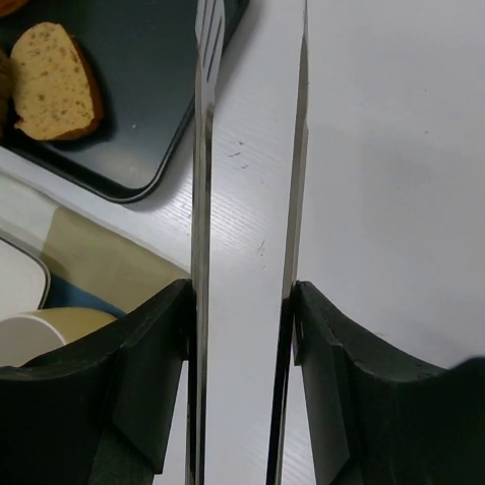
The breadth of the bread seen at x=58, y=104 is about 0.08 metres.
